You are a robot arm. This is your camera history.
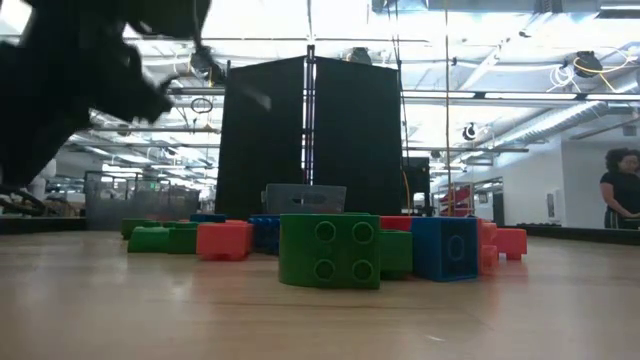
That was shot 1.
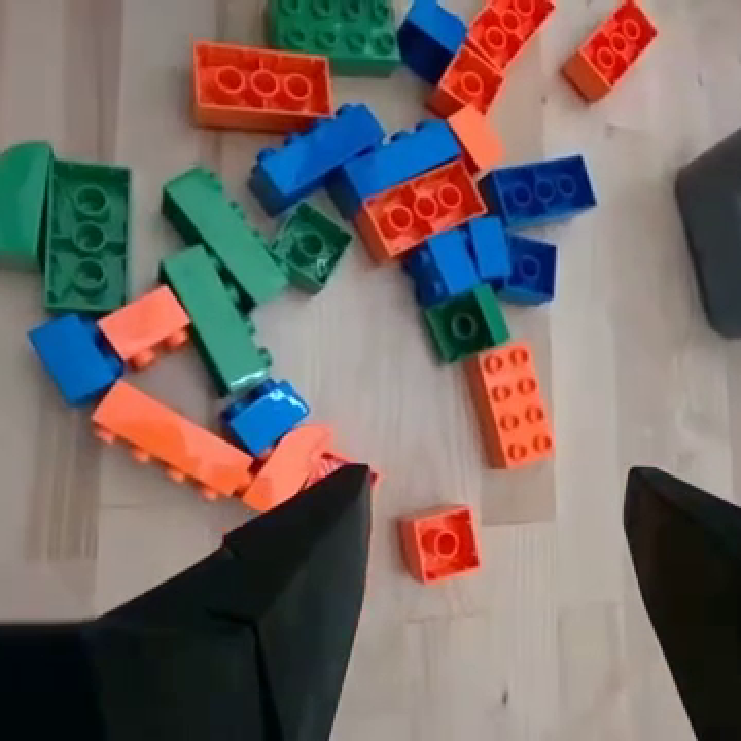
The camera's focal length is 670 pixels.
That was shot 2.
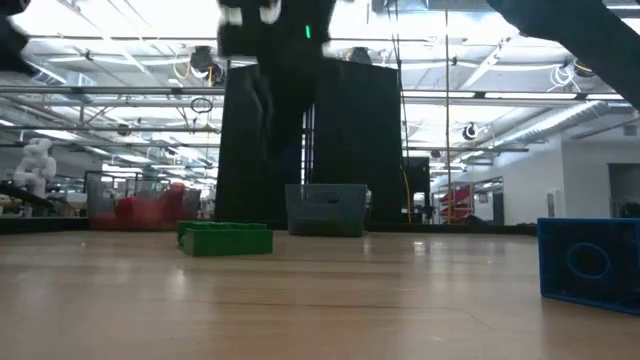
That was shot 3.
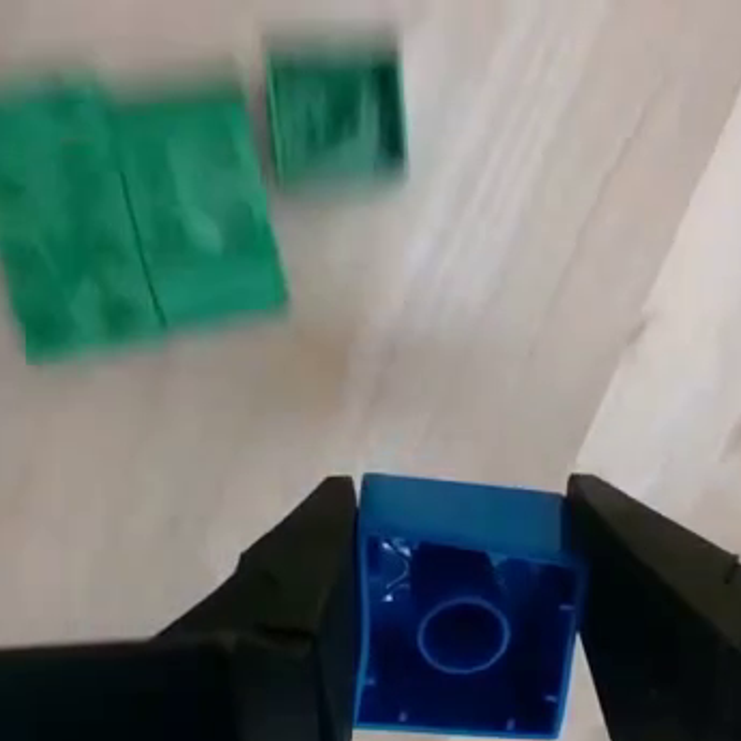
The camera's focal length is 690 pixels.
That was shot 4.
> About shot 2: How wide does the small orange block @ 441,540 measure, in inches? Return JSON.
{"estimate_in": 1.5}
